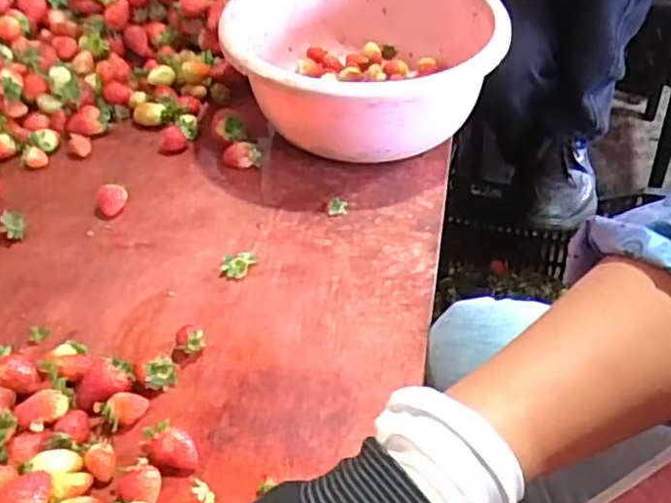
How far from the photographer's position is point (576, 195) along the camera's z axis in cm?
89.6

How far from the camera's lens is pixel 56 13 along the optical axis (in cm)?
75.1

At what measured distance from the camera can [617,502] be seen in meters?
0.41

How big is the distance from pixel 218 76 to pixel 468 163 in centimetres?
58.7

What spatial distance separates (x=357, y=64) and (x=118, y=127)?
0.26 metres

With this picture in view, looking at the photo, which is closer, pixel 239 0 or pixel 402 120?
pixel 402 120

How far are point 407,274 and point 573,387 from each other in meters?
0.27

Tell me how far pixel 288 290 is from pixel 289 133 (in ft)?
0.55

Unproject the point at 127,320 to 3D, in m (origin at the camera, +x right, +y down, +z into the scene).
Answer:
(-0.154, 0.052, 0.534)

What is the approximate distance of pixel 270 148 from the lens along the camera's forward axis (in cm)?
67.2

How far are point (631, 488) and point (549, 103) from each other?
577mm

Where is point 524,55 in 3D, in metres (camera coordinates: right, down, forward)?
(0.233, -0.242, 0.825)

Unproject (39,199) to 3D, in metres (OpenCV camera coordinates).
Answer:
(-0.262, -0.046, 0.646)

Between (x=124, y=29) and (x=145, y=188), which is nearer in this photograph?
(x=145, y=188)

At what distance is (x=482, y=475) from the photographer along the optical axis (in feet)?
0.84

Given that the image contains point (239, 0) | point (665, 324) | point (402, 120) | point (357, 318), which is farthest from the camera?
point (239, 0)

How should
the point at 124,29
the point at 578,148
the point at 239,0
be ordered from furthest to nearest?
the point at 578,148 > the point at 124,29 > the point at 239,0

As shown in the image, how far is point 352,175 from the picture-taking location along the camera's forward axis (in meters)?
0.64

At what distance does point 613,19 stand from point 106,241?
0.61 m

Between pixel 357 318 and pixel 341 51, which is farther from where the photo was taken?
pixel 341 51

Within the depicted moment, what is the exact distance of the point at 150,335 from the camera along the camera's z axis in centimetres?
51.8

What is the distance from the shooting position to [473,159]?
3.922 ft

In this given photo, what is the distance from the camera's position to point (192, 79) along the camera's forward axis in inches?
28.89
